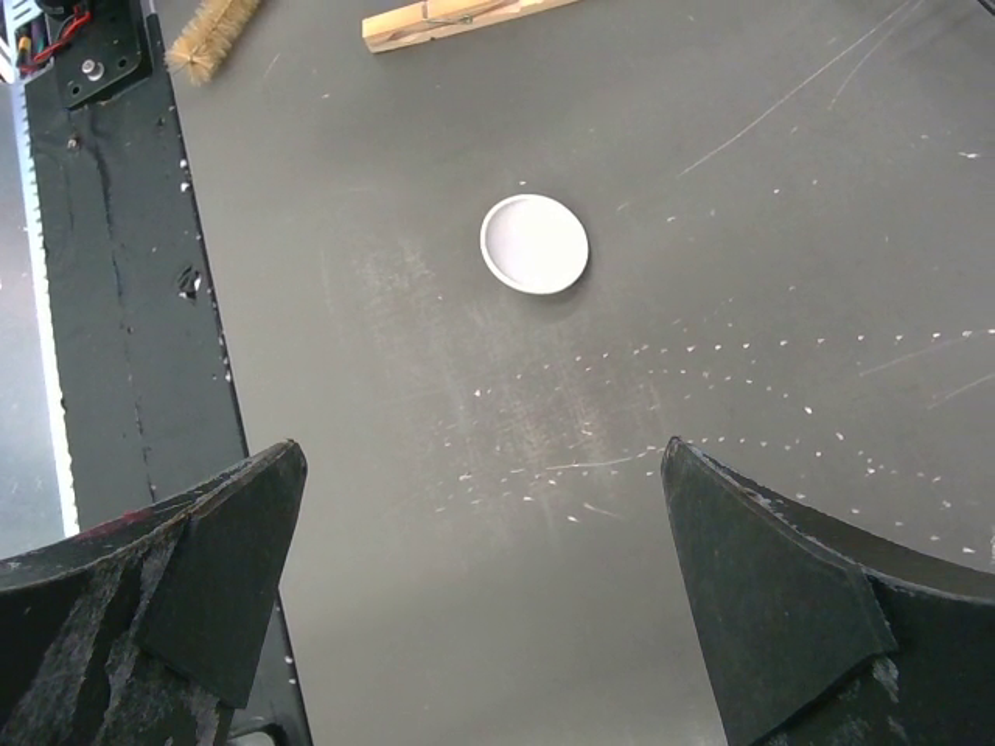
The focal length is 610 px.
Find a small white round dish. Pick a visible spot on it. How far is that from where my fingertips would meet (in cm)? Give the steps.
Where the fingertips would meet: at (482, 460), depth ≈ 14.9 cm
Small white round dish: at (534, 241), depth ≈ 29.7 cm
Forward = object depth − fingertip depth = 29.7 − 14.9 = 14.8 cm
Right of the fingertips ≈ 2.2 cm
Down from the fingertips ≈ -8.7 cm
Total distance = √(forward² + right² + down²) = √(14.8² + 2.2² + (-8.7)²) = 17.3 cm
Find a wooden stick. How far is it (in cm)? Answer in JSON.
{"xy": [384, 38], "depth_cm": 34.4}
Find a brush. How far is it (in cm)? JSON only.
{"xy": [202, 47], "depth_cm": 37.5}
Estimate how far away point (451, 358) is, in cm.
30.9
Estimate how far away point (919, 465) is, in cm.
24.2
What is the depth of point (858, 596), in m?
0.07
